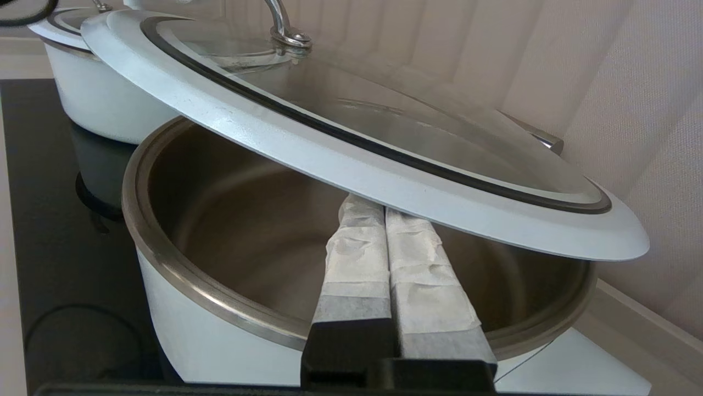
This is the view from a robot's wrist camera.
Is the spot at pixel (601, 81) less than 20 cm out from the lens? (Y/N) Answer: N
